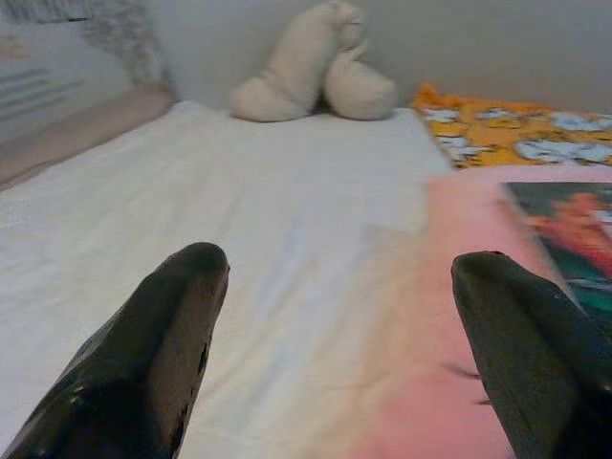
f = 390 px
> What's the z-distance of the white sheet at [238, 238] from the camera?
approx. 0.522 meters
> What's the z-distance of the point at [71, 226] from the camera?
approx. 0.560 meters
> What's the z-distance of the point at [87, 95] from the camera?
approx. 0.937 meters
